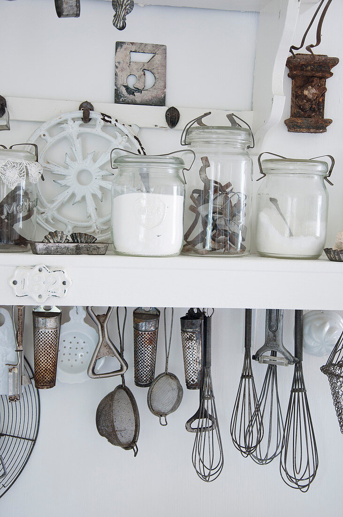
Quick one: the glass storage jar seen at <218, 191> or the wire whisk seen at <299, 426>, which is bigger?
Answer: the wire whisk
Length of the straight line joining the mesh strainer with handle seen at <119, 410> and the round wire mesh sieve seen at <165, 385>?
Answer: ~77 mm
The glass storage jar seen at <218, 191>: how wide?
Answer: ~87 mm
